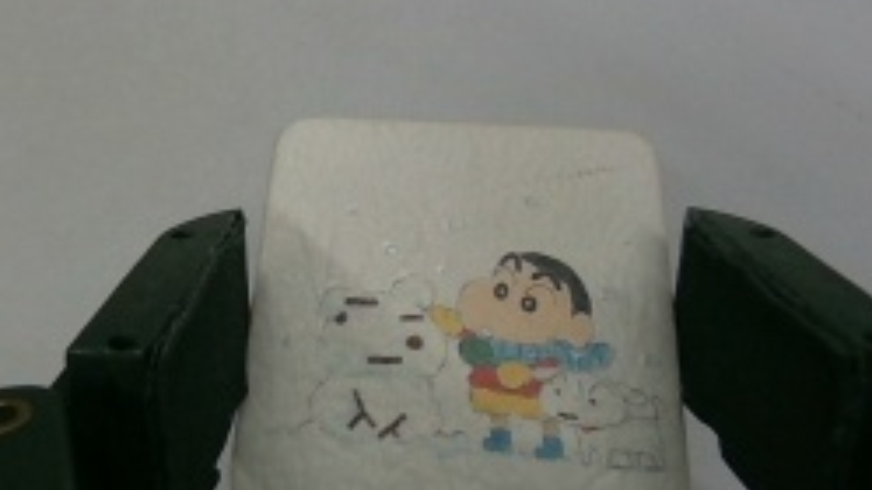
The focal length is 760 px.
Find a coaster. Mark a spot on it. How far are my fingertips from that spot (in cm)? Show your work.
Where the fingertips would meet: at (457, 271), depth ~ 11.2 cm
Coaster: at (464, 404), depth ~ 8.6 cm
Forward = object depth - fingertip depth = 8.6 - 11.2 = -2.6 cm
Right of the fingertips ~ -0.1 cm
Down from the fingertips ~ 1.3 cm
Distance = sqrt(forward**2 + right**2 + down**2) = sqrt((-2.6)**2 + (-0.1)**2 + 1.3**2) = 2.9 cm
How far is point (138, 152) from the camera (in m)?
0.175
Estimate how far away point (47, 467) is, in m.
0.060
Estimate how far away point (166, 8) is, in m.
0.198
